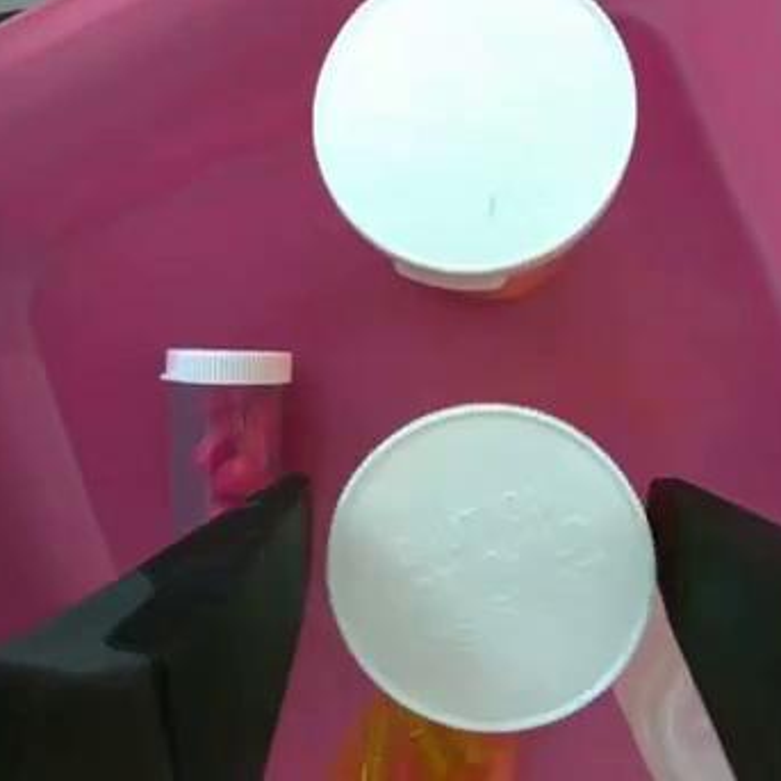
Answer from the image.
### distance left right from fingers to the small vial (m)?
left: 0.052m

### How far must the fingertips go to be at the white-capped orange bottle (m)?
0.015m

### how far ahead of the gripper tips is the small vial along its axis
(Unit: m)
0.051m

